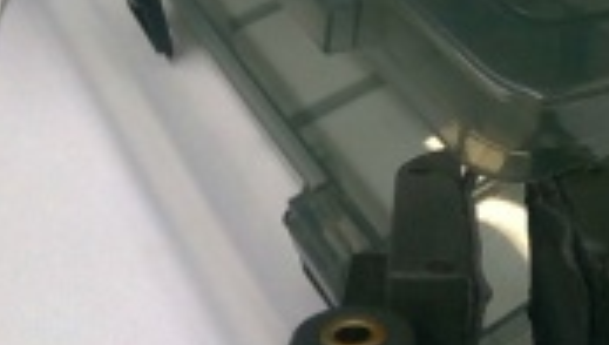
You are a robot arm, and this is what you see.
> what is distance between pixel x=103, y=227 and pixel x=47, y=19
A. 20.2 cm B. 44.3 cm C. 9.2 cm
C.
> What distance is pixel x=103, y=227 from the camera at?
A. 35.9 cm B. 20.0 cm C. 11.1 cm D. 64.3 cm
B.
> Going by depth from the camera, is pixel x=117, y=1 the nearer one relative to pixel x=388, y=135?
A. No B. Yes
A.
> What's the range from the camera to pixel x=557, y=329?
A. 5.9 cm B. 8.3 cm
B.
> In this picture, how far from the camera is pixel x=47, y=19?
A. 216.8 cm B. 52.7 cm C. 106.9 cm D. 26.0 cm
D.
